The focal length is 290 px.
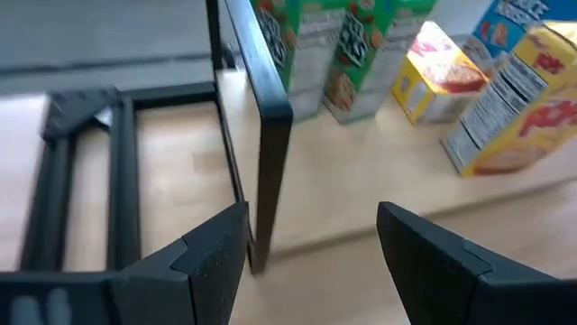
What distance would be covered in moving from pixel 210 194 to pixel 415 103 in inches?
8.50

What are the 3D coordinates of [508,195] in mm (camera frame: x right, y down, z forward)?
(196, 27, 260)

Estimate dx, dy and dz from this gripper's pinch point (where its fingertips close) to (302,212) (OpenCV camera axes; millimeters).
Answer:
(-1, 17, 112)

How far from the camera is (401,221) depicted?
88 mm

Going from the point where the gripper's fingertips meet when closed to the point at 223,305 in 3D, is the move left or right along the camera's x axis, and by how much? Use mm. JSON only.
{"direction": "left", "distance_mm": 28}

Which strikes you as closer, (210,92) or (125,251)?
(125,251)

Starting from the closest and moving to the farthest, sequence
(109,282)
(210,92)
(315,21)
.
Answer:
(109,282) → (315,21) → (210,92)

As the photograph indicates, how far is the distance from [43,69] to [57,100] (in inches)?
68.04

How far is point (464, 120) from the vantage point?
253mm

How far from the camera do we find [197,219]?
25.5 centimetres

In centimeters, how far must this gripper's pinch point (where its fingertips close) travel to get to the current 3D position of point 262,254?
10.0

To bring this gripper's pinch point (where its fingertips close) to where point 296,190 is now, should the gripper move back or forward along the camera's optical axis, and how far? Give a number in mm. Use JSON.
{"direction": "forward", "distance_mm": 123}

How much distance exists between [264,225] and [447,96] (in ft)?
0.701

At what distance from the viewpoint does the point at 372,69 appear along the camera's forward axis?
0.752ft

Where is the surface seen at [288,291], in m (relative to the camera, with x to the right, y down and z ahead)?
(-0.002, 0.099, 0.230)

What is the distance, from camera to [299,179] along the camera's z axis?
0.238 metres

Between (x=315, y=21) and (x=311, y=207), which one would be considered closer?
(x=315, y=21)

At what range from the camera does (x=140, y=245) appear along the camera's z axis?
8.82 inches

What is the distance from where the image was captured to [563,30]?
0.184m

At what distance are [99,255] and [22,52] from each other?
2.039 m

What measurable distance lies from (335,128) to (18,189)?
27.3 cm

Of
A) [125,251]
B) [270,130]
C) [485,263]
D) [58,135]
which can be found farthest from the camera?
[58,135]

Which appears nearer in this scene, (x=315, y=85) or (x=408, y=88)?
(x=315, y=85)

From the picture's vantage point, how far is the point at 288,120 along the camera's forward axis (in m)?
0.097

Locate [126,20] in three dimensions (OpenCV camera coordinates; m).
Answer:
(-1.081, -0.956, 1.908)

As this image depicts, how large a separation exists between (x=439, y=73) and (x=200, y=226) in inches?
11.01

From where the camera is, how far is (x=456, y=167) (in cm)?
26.7
